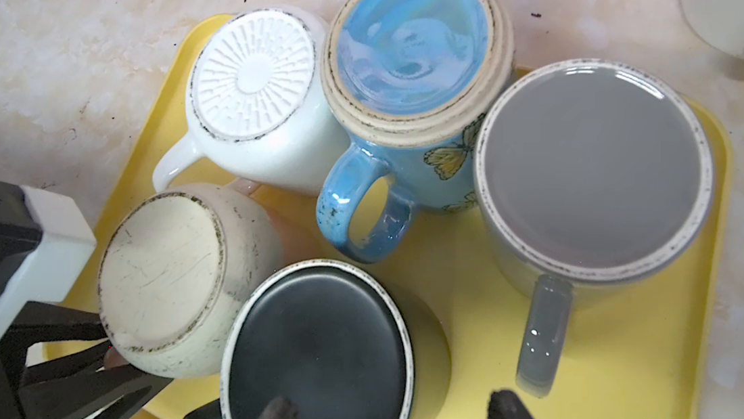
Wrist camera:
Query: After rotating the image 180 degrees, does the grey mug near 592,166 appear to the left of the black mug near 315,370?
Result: yes
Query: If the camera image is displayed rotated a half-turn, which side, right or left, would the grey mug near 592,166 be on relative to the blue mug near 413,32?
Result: left
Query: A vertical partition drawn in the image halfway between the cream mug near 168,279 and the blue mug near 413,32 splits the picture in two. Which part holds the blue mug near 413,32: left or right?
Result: right
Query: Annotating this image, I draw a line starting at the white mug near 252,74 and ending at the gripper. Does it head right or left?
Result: right
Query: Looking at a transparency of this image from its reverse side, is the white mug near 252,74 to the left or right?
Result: right
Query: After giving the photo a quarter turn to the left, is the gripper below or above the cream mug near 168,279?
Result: above
